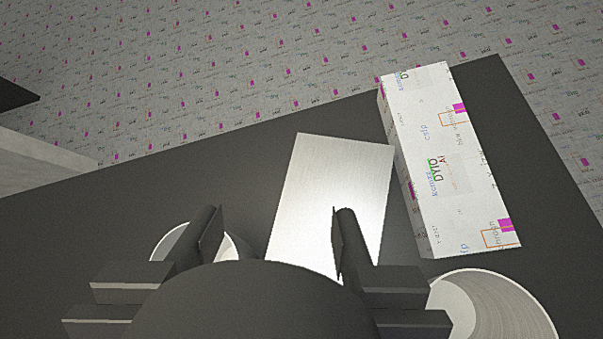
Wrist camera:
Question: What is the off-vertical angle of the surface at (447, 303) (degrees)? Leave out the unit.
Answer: 90

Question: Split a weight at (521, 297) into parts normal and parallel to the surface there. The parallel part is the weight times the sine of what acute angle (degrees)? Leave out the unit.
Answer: 80

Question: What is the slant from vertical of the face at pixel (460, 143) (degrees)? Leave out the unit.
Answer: 90

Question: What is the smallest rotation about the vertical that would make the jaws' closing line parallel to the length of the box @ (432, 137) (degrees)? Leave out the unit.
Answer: 81

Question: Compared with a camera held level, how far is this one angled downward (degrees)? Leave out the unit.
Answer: 70

